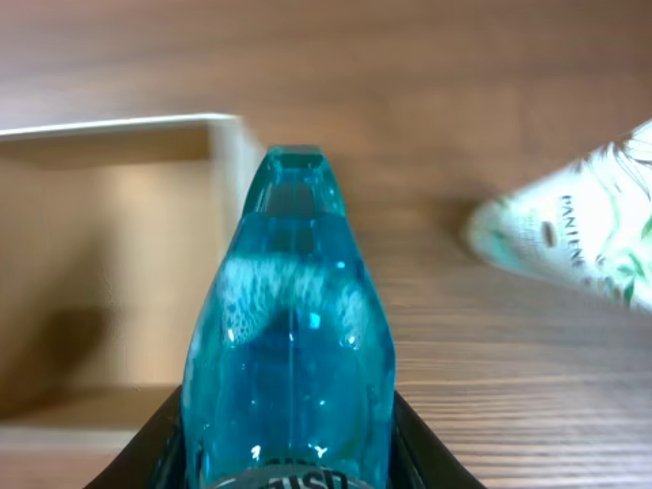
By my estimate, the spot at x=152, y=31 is 357 millimetres from the camera.
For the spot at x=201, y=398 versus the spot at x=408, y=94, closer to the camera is the spot at x=201, y=398.
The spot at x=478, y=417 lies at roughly 338 millimetres from the camera.
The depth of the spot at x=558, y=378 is 336 millimetres.
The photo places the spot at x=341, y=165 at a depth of 347 millimetres.
